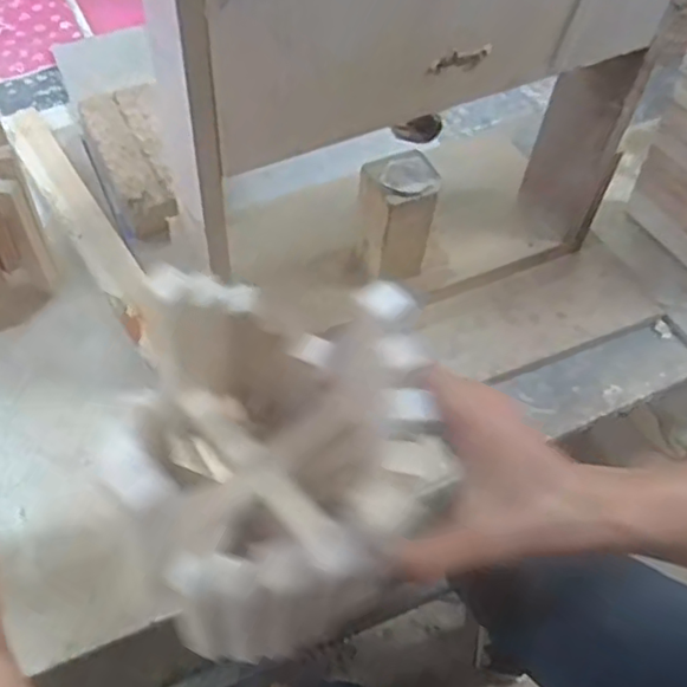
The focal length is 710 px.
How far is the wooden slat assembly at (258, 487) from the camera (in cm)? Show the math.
Endpoints: (254, 287), (254, 663)
Actual size ≈ 19.2 cm
Size in pixels = 663 - 287 = 376 px
Depth = focal length · actual size / size in pixels = 710 · 19.2 / 376 = 36.3 cm
